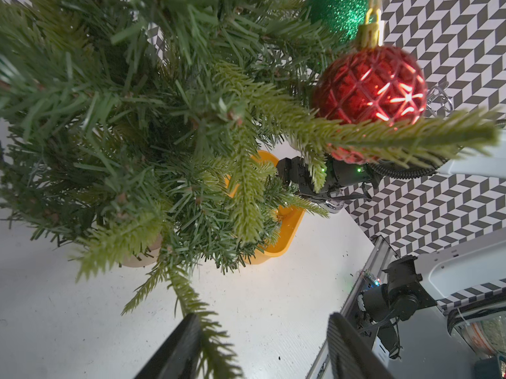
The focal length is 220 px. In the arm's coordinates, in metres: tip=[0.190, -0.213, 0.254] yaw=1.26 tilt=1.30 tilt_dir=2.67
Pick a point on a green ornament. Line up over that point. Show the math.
Green ornament: pixel (338, 4)
Spot straight below the gripper: below the image
Gap right in the image: about 0.007 m
Gap up in the image: about 0.151 m
Image right, in the arm's axes = (cos(yaw), sin(yaw)) = (cos(1.26), sin(1.26)) = (0.306, 0.952)
Image up, in the arm's axes = (-sin(yaw), cos(yaw)) = (-0.952, 0.306)
Move = gap right * image right + gap up * image up = 0.007 * (0.306, 0.952) + 0.151 * (-0.952, 0.306) = (-0.142, 0.053) m
Target = tip + move = (0.190, -0.213) + (-0.142, 0.053) = (0.048, -0.160) m
Length of the move = sqrt((-0.142)^2 + 0.053^2) = 0.152 m
Lined up before the move (within 0.02 m)? 0.152 >= 0.02, so no
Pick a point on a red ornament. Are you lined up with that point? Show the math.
Red ornament: pixel (371, 86)
Spot straight below the gripper: below the image
Gap right in the image: about 0.014 m
Gap up in the image: about 0.068 m
Image right, in the arm's axes = (cos(yaw), sin(yaw)) = (cos(1.26), sin(1.26)) = (0.306, 0.952)
Image up, in the arm's axes = (-sin(yaw), cos(yaw)) = (-0.952, 0.306)
Move = gap right * image right + gap up * image up = 0.014 * (0.306, 0.952) + 0.068 * (-0.952, 0.306) = (-0.060, 0.034) m
Target = tip + move = (0.190, -0.213) + (-0.060, 0.034) = (0.130, -0.179) m
Length of the move = sqrt((-0.060)^2 + 0.034^2) = 0.069 m
Lined up (within 0.02 m)? 0.069 >= 0.02, so no
